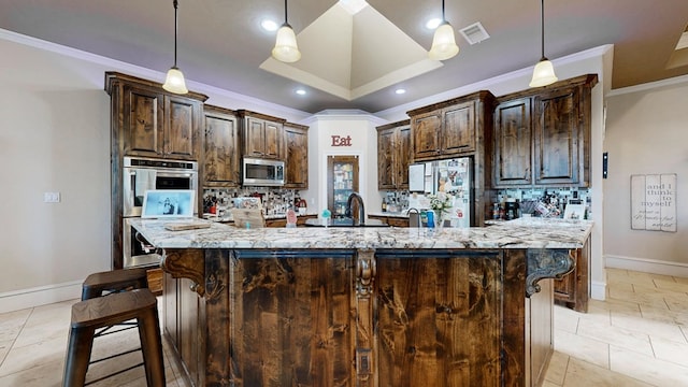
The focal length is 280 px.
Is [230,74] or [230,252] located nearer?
[230,252]

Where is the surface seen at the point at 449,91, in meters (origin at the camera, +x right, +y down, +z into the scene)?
(1.78, -1.71, 4.70)

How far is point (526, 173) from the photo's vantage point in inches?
145

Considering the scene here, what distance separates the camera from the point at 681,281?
411 centimetres

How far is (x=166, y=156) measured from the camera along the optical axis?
362 centimetres

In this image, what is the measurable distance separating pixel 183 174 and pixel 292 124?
234 centimetres

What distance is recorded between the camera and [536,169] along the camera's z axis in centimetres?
359

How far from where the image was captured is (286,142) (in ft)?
17.5

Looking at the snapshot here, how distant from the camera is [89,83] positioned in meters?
3.52

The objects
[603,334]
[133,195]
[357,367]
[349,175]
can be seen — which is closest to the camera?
[357,367]

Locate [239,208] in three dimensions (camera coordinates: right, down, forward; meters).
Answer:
(-0.86, 0.12, 2.30)

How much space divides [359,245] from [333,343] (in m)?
0.53

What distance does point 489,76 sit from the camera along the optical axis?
4.14m

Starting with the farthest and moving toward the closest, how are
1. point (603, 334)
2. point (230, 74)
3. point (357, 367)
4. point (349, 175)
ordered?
point (349, 175) > point (230, 74) > point (603, 334) > point (357, 367)

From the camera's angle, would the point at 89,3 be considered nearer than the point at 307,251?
No

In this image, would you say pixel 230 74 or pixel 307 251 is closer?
pixel 307 251

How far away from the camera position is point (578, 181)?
330cm

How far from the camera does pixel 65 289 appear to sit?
11.1ft

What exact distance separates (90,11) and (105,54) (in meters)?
0.98

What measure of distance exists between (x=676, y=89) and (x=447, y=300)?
598cm

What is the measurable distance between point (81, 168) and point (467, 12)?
4.75 m

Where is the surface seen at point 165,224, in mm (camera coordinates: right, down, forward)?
(-1418, 243, 2213)

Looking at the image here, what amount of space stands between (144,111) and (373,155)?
149 inches
